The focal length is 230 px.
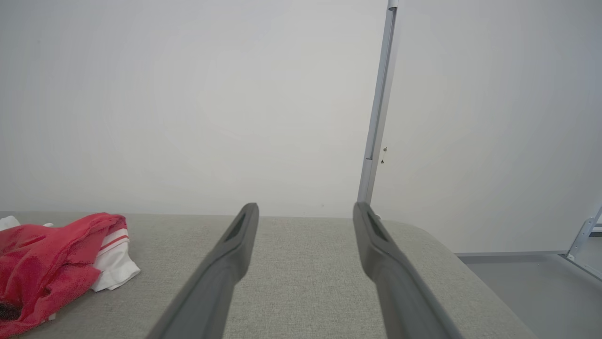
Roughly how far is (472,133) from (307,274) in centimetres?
71.8

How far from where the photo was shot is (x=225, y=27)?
1.710 feet

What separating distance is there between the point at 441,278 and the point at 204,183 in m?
0.552

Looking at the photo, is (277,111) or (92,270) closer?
(92,270)

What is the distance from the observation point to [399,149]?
72.1cm

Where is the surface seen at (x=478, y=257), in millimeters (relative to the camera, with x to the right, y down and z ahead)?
(690, 345, 883)

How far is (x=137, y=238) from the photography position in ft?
1.253

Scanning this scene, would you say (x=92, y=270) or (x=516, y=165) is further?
(x=516, y=165)

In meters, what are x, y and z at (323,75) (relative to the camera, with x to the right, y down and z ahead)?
(0.059, -0.227, 0.571)

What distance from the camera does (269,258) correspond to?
0.351m

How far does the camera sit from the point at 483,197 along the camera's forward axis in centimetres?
80.4

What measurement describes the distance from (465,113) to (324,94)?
463 mm

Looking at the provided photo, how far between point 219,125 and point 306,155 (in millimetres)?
233

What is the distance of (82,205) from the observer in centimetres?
59.8

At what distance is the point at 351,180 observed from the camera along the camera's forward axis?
660mm

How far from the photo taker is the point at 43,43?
19.13 inches

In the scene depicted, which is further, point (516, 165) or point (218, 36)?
point (516, 165)
